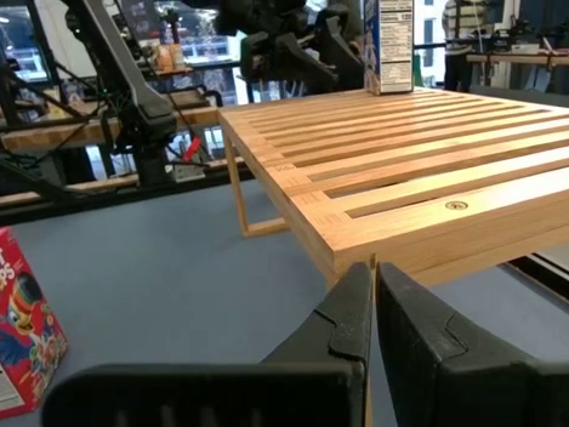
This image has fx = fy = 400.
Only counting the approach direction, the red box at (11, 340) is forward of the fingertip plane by 13.8 centimeters.
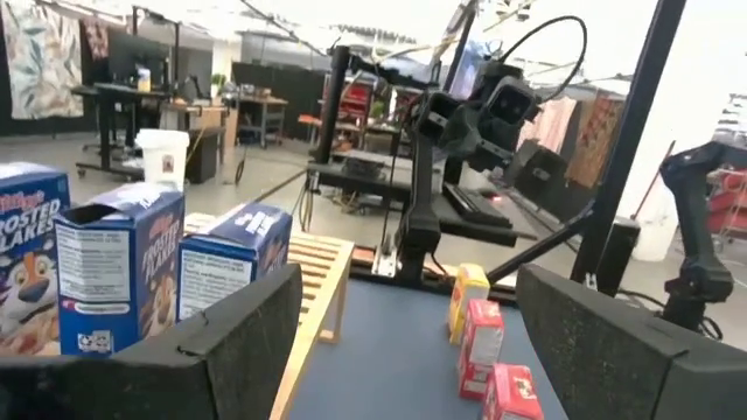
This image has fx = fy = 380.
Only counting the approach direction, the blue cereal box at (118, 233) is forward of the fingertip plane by 8.5 centimeters.
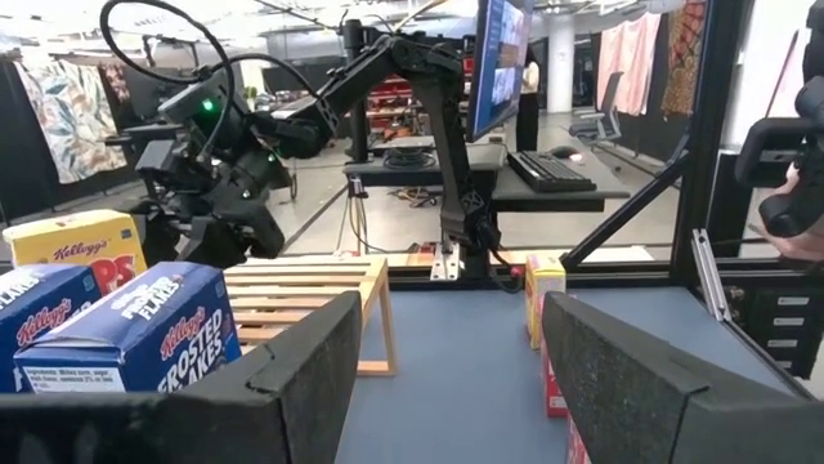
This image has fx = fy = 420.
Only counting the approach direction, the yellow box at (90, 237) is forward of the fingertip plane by 19.1 centimeters.
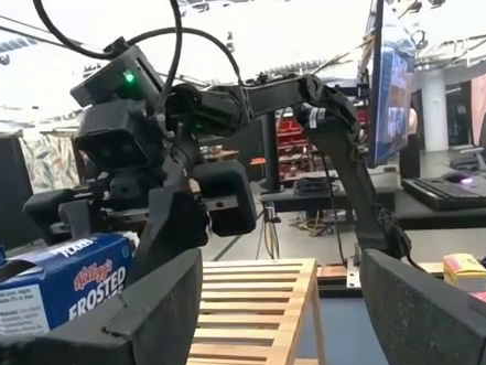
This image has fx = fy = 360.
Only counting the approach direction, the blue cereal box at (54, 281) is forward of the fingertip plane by 5.9 centimeters.
